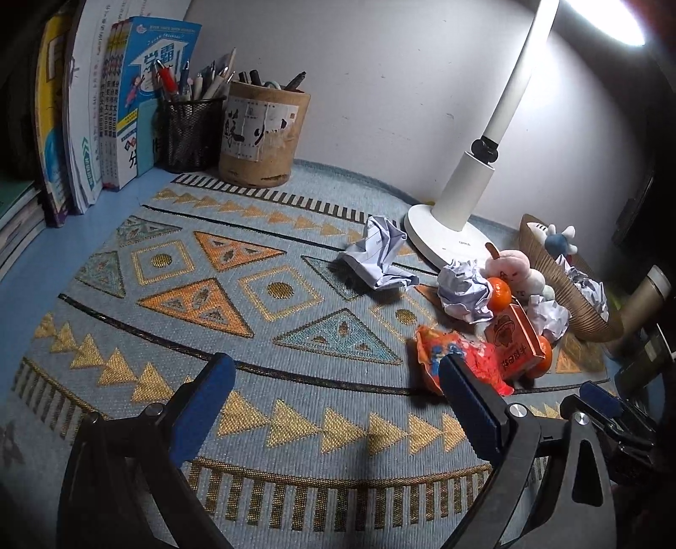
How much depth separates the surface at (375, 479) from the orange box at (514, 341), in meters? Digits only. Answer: 0.068
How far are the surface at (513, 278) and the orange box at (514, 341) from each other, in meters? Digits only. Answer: 0.080
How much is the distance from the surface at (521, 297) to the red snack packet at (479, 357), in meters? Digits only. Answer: 0.135
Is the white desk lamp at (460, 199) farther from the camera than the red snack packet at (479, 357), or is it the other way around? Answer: white desk lamp
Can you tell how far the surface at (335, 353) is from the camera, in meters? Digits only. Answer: 0.163
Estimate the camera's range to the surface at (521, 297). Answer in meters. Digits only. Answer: 0.237
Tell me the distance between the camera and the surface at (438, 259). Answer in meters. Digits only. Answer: 0.257
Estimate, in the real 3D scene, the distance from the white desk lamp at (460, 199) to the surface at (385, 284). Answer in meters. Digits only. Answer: 0.182
